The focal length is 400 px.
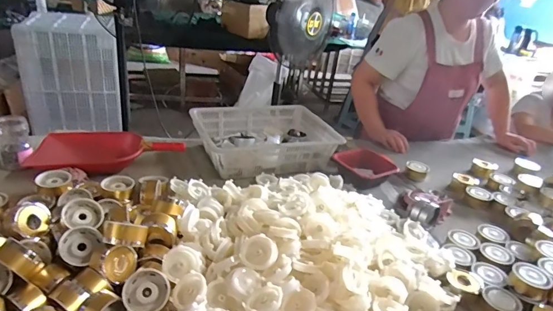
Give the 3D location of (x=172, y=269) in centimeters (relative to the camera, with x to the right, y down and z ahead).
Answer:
(-16.3, 17.9, 61.7)

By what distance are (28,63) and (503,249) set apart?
246.1 centimetres

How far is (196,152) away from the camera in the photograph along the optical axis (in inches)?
43.01

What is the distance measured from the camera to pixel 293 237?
0.673 m

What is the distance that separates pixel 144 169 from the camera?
1.030 meters

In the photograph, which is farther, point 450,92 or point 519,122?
point 519,122

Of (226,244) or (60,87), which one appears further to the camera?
(60,87)

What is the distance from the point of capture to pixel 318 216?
0.734 m

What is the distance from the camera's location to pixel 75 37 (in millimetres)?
2172

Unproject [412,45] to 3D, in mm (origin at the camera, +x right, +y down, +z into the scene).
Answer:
(433, -348, 1287)

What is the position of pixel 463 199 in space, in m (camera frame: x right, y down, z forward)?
(0.497, 0.119, 1.063)

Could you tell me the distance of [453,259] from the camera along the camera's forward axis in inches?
30.81

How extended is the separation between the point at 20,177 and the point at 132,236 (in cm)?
50.1

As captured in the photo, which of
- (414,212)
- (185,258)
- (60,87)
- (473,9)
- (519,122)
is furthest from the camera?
(60,87)

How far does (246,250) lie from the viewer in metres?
0.648

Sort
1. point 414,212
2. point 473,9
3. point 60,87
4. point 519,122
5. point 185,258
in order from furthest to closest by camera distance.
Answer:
point 60,87 → point 519,122 → point 473,9 → point 414,212 → point 185,258

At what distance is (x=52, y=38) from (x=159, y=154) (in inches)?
63.22

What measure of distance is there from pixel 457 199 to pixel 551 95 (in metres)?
0.908

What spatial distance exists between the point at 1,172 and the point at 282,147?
67.7 cm

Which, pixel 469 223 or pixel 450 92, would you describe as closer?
pixel 469 223

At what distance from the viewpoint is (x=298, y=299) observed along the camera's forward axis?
0.599 m

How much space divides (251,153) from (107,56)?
1.575m

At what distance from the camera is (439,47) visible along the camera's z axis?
130.0 cm
